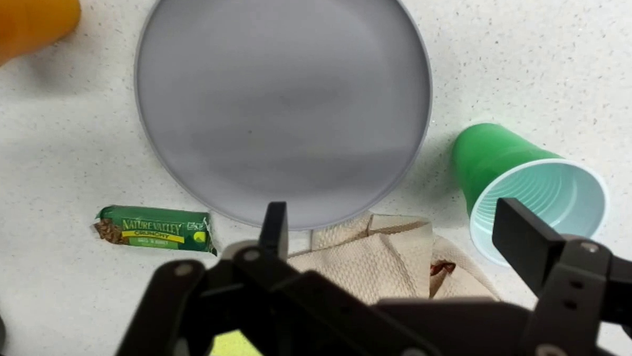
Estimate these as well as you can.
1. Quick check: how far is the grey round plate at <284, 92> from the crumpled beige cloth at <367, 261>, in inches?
7.7 in
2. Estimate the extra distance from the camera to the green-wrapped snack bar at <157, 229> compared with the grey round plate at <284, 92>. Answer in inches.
2.2 in
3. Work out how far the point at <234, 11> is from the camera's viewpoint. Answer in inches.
12.8 in
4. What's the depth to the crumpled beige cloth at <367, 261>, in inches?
16.2 in
